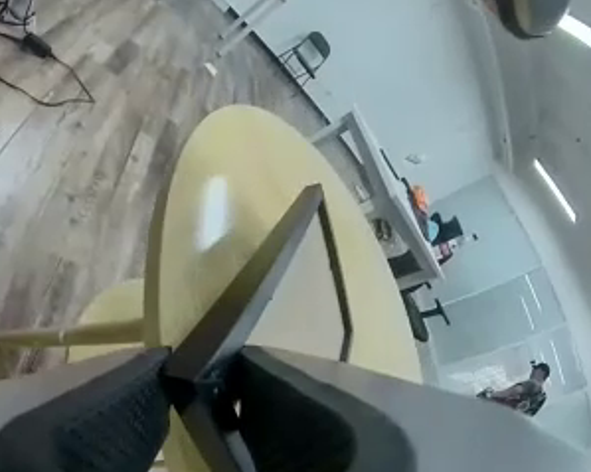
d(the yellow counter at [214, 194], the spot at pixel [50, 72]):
116 centimeters
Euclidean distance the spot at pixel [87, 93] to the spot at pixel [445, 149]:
621 centimeters
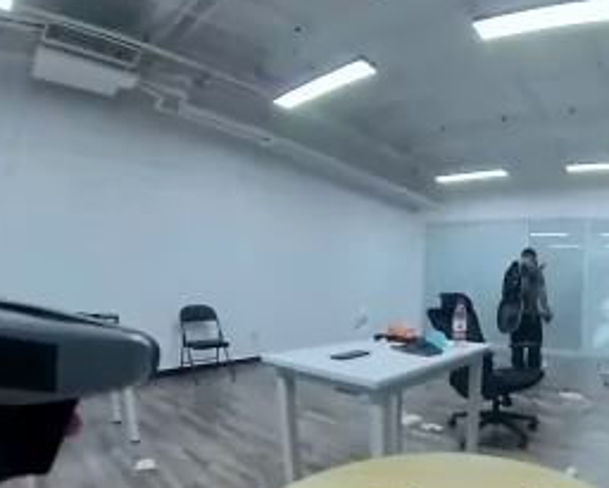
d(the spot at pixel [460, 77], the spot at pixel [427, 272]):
383 centimeters
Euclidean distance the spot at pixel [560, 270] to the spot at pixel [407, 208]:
322 centimeters
